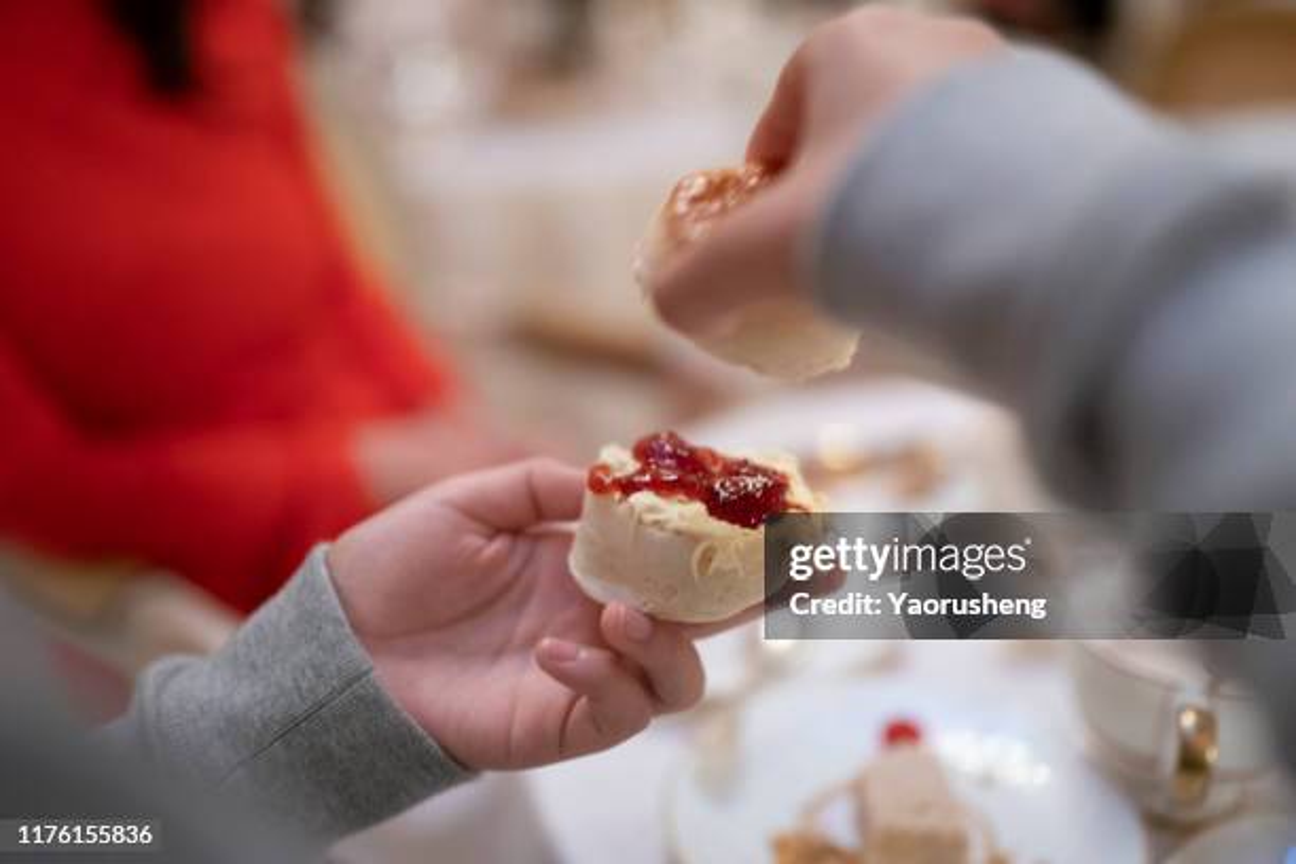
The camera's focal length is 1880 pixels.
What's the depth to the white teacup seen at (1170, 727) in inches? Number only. 25.5
